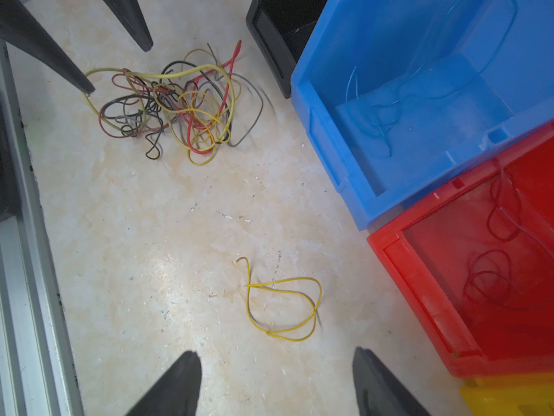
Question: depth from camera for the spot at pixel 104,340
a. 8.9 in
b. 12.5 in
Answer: a.

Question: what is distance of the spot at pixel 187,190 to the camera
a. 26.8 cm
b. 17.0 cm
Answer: a.

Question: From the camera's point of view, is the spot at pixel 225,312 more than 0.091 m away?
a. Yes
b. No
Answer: a.

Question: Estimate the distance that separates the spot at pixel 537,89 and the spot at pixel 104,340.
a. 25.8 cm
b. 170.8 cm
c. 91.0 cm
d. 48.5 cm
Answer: d.

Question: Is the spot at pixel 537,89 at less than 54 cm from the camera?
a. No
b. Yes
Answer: b.

